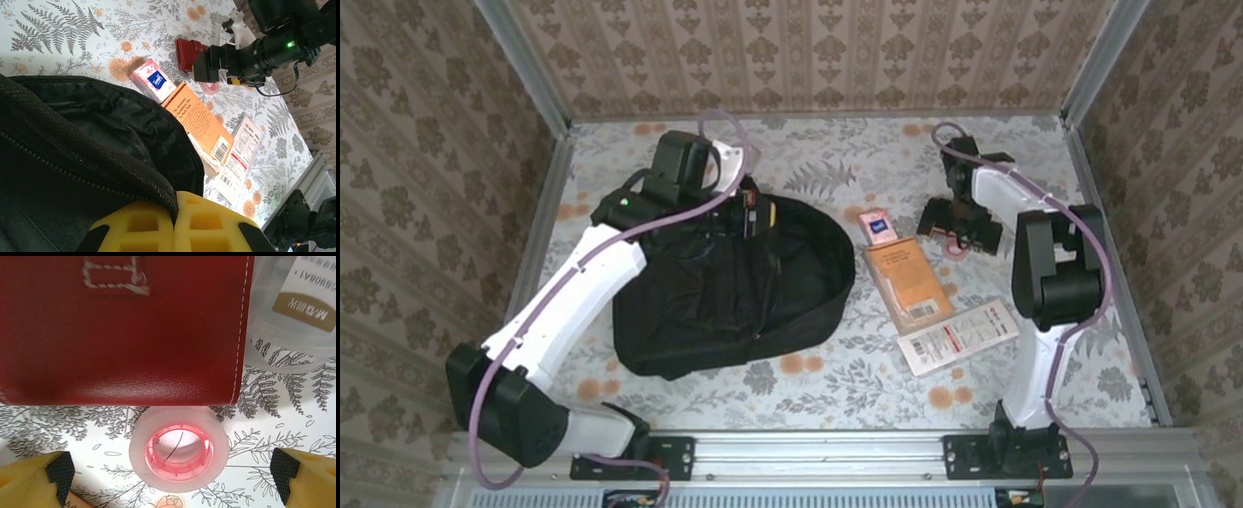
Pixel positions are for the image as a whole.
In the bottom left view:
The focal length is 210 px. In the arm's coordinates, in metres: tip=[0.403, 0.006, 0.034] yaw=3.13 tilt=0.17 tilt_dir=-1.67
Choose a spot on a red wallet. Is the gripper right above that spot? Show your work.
Red wallet: at (120, 329)
Spot straight below the gripper: (170, 437)
Gap right in the image ~ -0.019 m
Gap up in the image ~ 0.058 m
Image right, in the arm's axes = (cos(yaw), sin(yaw)) = (cos(3.13), sin(3.13)) = (-1.000, 0.012)
Image up, in the arm's axes = (-sin(yaw), cos(yaw)) = (-0.012, -1.000)
Move = gap right * image right + gap up * image up = -0.019 * (-1.000, 0.012) + 0.058 * (-0.012, -1.000) = (0.018, -0.058) m
Goal = tip + move = (0.403, 0.006) + (0.018, -0.058) = (0.421, -0.052) m
Length of the move = sqrt(0.018**2 + (-0.058)**2) = 0.061 m
Lined up (within 0.02 m)? 0.061 >= 0.02, so no
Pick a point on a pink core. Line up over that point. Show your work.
Pink core: at (178, 451)
Spot straight below the gripper: (170, 437)
Gap right in the image ~ 0.004 m
Gap up in the image ~ -0.009 m
Image right, in the arm's axes = (cos(yaw), sin(yaw)) = (cos(3.13), sin(3.13)) = (-1.000, 0.012)
Image up, in the arm's axes = (-sin(yaw), cos(yaw)) = (-0.012, -1.000)
Move = gap right * image right + gap up * image up = 0.004 * (-1.000, 0.012) + (-0.009) * (-0.012, -1.000) = (-0.004, 0.009) m
Goal = tip + move = (0.403, 0.006) + (-0.004, 0.009) = (0.399, 0.015) m
Length of the move = sqrt((-0.004)**2 + 0.009**2) = 0.010 m
Lined up before the move (within 0.02 m)? 0.010 < 0.02, so yes
